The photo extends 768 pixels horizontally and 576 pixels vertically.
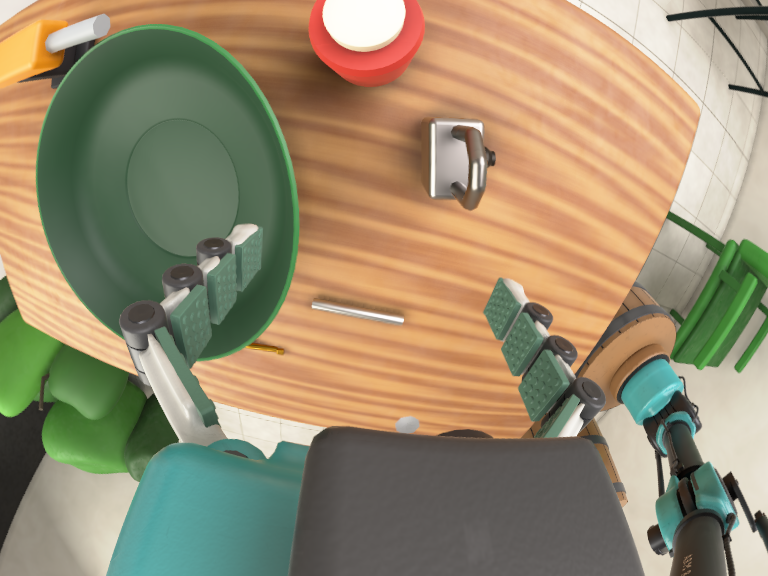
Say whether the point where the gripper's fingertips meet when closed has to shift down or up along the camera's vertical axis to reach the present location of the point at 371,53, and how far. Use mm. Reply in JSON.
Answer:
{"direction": "up", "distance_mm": 177}

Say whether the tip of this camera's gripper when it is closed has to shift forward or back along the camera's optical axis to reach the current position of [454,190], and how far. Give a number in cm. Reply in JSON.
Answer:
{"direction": "forward", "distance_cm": 14.6}

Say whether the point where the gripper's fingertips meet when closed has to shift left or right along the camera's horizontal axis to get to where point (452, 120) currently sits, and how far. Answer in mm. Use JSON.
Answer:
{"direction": "right", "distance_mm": 70}

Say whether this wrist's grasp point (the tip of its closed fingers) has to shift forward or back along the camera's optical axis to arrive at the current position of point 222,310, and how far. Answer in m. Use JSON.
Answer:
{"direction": "back", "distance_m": 0.043}

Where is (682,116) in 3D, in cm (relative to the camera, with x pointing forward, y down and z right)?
(29.3, -28.5, 49.6)

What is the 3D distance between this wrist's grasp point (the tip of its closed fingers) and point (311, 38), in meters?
0.206

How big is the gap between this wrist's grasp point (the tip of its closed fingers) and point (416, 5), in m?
0.219

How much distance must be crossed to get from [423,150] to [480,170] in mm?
131

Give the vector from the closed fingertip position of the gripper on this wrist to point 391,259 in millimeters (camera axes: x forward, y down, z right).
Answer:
(291, -32, 12)

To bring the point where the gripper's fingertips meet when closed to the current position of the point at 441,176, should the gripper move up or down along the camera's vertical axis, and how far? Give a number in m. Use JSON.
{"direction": "up", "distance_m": 0.107}

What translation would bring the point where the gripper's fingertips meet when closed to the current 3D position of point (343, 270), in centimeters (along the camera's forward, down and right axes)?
(30.0, -1.7, -5.7)

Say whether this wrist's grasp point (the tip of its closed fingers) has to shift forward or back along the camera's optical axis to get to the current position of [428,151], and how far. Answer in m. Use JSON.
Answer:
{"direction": "forward", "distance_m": 0.150}

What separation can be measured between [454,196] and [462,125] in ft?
0.237

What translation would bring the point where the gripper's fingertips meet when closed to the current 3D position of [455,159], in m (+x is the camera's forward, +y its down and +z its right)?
(0.148, -0.123, 0.075)

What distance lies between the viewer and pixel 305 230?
0.416 meters

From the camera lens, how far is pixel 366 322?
1.634 feet

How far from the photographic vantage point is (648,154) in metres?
0.338

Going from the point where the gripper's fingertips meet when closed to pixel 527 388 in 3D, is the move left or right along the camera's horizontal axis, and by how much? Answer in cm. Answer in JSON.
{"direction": "right", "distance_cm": 5.7}

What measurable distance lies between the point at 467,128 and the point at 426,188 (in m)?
0.103

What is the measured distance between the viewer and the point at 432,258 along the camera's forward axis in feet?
1.442
